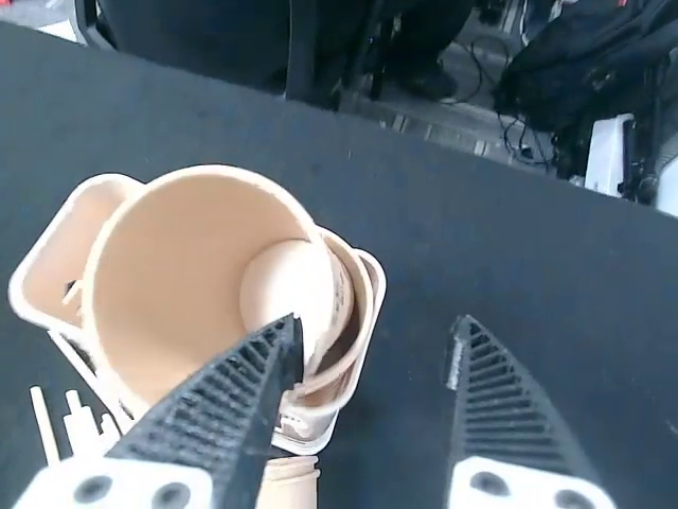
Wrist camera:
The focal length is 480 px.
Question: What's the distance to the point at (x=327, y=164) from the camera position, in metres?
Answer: Roughly 0.428 m.

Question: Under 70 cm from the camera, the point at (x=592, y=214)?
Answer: Yep

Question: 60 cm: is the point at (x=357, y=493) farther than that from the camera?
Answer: Nope

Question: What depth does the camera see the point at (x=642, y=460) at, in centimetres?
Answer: 33.9 cm.

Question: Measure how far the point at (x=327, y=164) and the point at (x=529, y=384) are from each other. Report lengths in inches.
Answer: Approximately 13.8 in.

